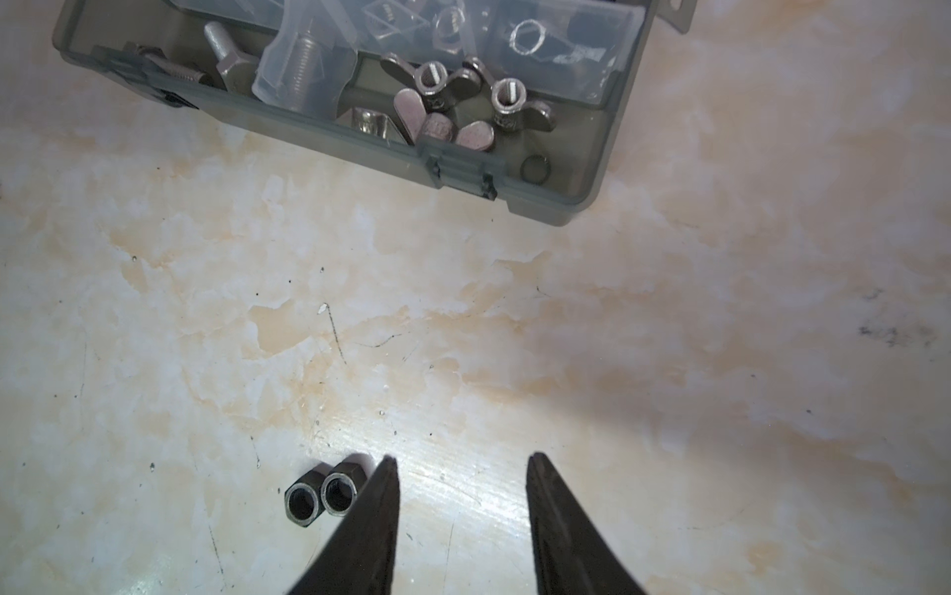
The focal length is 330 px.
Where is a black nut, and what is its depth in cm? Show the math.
Location: (302, 497)
Edges: (293, 483), (322, 512)
Apparent size = √((322 − 293)² + (512 − 483)²) = 41 px
True size ≈ 2.0 cm
Depth = focal length × true size / apparent size = 330 × 2.0 / 41 = 16.1 cm
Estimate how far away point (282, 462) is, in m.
0.19
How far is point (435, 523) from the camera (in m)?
0.17
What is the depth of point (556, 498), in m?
0.07
